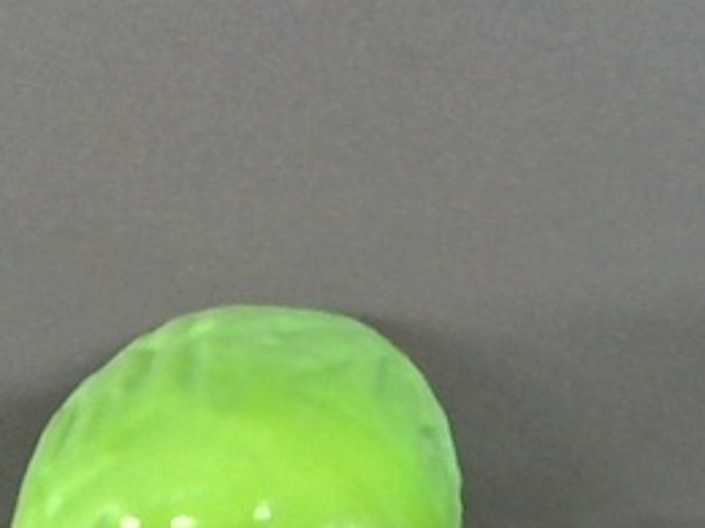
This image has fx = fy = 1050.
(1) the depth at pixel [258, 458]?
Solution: The camera is separated from pixel [258, 458] by 130 millimetres.
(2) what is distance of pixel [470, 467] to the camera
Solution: From the lens, pixel [470, 467] is about 197 millimetres away.
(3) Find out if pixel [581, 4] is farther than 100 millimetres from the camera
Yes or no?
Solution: yes
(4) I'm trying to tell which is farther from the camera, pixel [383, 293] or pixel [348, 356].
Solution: As for pixel [383, 293] and pixel [348, 356], the farther away is pixel [383, 293].
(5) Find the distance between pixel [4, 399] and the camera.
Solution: The depth of pixel [4, 399] is 191 millimetres.
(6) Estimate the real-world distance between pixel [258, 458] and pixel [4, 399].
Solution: Measured point to point, pixel [258, 458] and pixel [4, 399] are 80 millimetres apart.
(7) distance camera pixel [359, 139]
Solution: Pixel [359, 139] lies at roughly 185 millimetres from the camera.
